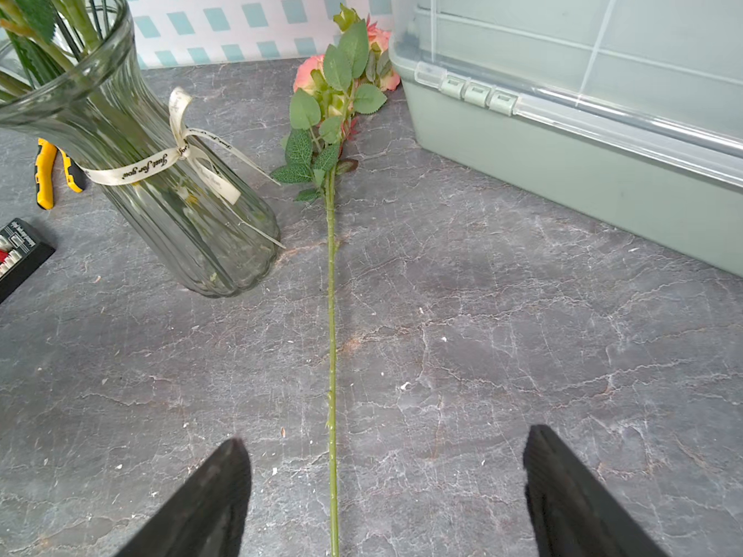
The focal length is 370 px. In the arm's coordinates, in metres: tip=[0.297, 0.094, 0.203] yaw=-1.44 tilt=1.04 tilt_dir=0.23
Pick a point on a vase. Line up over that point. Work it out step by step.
Vase: at (96, 111)
Spot straight below the gripper: (425, 494)
Offset right in the image ≈ -0.158 m
Offset up in the image ≈ 0.160 m
Image right, in the arm's axes = (cos(yaw), sin(yaw)) = (cos(-1.44), sin(-1.44)) = (0.130, -0.991)
Image up, in the arm's axes = (-sin(yaw), cos(yaw)) = (0.991, 0.130)
Move = offset right × image right + offset up × image up = -0.158 × (0.130, -0.991) + 0.160 × (0.991, 0.130) = (0.138, 0.177) m
Target = tip + move = (0.297, 0.094) + (0.138, 0.177) = (0.435, 0.271) m
Distance to move = √(0.138² + 0.177²) = 0.224 m
Lined up before the move (within 0.02 m)? 0.224 ≥ 0.02, so no
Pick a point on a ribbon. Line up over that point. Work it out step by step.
Ribbon: at (155, 164)
Spot straight below the gripper: (425, 494)
Offset right in the image ≈ -0.157 m
Offset up in the image ≈ 0.165 m
Image right, in the arm's axes = (cos(yaw), sin(yaw)) = (cos(-1.44), sin(-1.44)) = (0.130, -0.991)
Image up, in the arm's axes = (-sin(yaw), cos(yaw)) = (0.991, 0.130)
Move = offset right × image right + offset up × image up = -0.157 × (0.130, -0.991) + 0.165 × (0.991, 0.130) = (0.143, 0.177) m
Target = tip + move = (0.297, 0.094) + (0.143, 0.177) = (0.440, 0.271) m
Distance to move = √(0.143² + 0.177²) = 0.228 m
Lined up before the move (within 0.02 m)? 0.228 ≥ 0.02, so no
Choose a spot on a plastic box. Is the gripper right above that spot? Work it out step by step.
Plastic box: at (698, 102)
Spot straight below the gripper: (425, 494)
Offset right in the image ≈ 0.175 m
Offset up in the image ≈ 0.180 m
Image right, in the arm's axes = (cos(yaw), sin(yaw)) = (cos(-1.44), sin(-1.44)) = (0.130, -0.991)
Image up, in the arm's axes = (-sin(yaw), cos(yaw)) = (0.991, 0.130)
Move = offset right × image right + offset up × image up = 0.175 × (0.130, -0.991) + 0.180 × (0.991, 0.130) = (0.201, -0.150) m
Target = tip + move = (0.297, 0.094) + (0.201, -0.150) = (0.498, -0.056) m
Distance to move = √(0.201² + (-0.150)²) = 0.251 m
Lined up (within 0.02 m)? 0.251 ≥ 0.02, so no
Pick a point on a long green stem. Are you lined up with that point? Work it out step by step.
Long green stem: at (331, 175)
Spot straight below the gripper: (425, 494)
Offset right in the image ≈ -0.083 m
Offset up in the image ≈ 0.266 m
Image right, in the arm's axes = (cos(yaw), sin(yaw)) = (cos(-1.44), sin(-1.44)) = (0.130, -0.991)
Image up, in the arm's axes = (-sin(yaw), cos(yaw)) = (0.991, 0.130)
Move = offset right × image right + offset up × image up = -0.083 × (0.130, -0.991) + 0.266 × (0.991, 0.130) = (0.253, 0.117) m
Target = tip + move = (0.297, 0.094) + (0.253, 0.117) = (0.550, 0.211) m
Distance to move = √(0.253² + 0.117²) = 0.279 m
Lined up (within 0.02 m)? 0.279 ≥ 0.02, so no
